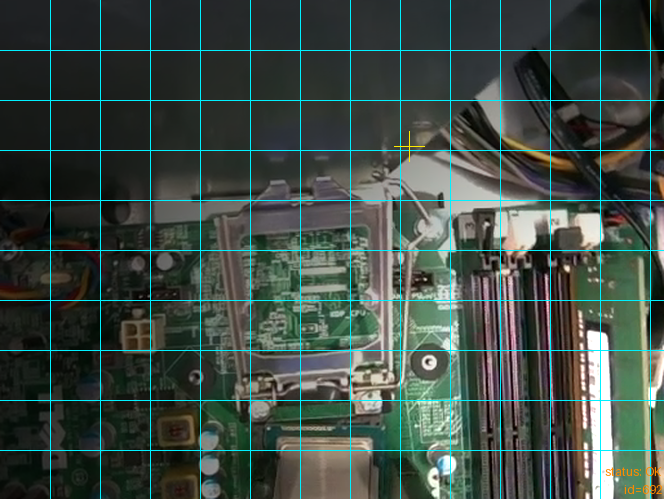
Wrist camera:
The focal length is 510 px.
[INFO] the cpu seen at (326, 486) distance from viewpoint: 0.155 m
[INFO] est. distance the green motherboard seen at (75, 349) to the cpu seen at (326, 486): 0.090 m
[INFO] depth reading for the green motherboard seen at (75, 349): 0.157 m
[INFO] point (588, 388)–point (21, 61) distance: 0.165 m
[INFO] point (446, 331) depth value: 0.169 m
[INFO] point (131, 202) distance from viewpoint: 0.167 m
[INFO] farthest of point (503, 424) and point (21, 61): point (503, 424)
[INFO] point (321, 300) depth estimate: 0.165 m
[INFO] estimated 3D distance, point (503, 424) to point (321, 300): 0.071 m
